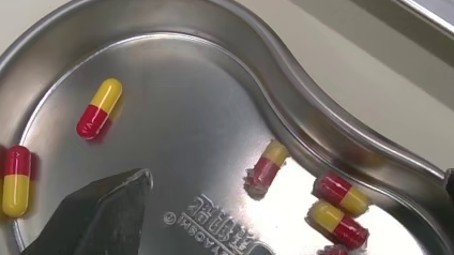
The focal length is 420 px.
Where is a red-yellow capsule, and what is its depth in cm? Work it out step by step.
Pixel: (96, 115)
Edge pixels: (83, 138), (117, 81)
Size in pixels = sqrt((117 - 83)^2 + (138 - 81)^2) = 66 px
Physical size ≈ 2.2 cm
Distance = focal length * physical size / size in pixels = 420 * 2.2 / 66 = 14.0 cm
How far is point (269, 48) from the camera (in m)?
0.13
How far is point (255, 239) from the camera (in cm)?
13.4
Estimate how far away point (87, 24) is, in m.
0.14
